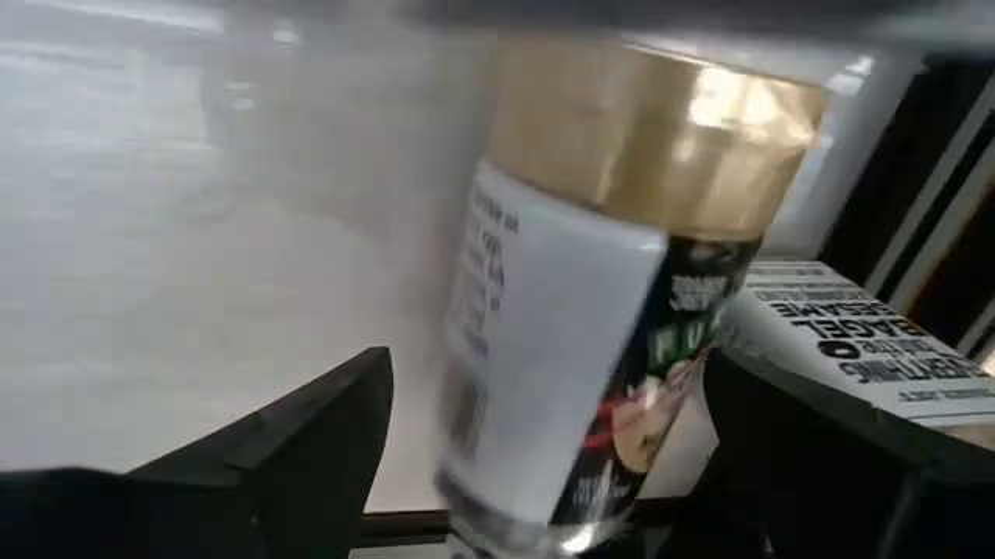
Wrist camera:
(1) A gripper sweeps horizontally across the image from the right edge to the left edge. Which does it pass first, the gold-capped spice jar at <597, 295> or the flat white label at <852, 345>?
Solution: the flat white label
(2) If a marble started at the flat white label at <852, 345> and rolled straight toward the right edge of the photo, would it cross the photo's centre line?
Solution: no
